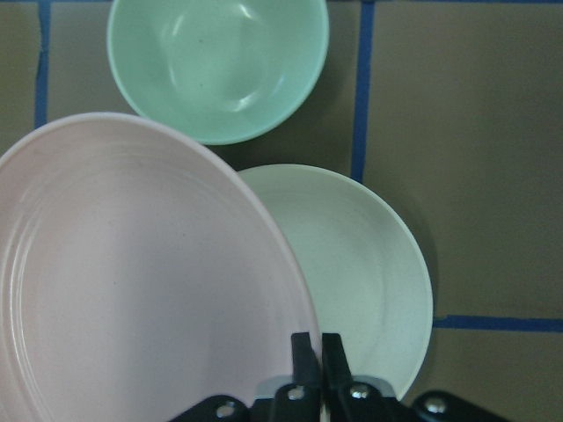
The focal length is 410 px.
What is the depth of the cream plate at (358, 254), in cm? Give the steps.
Actual span ≈ 15.8 cm
Edges: (306, 166), (415, 375)
Apparent span = √((415 - 306)² + (375 - 166)²) = 236 px
Distance from the camera = focal length × actual span / apparent span = 410 × 15.8 / 236 = 27.4 cm
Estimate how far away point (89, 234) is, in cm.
19.6
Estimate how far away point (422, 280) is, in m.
0.273
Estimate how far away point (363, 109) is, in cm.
29.8
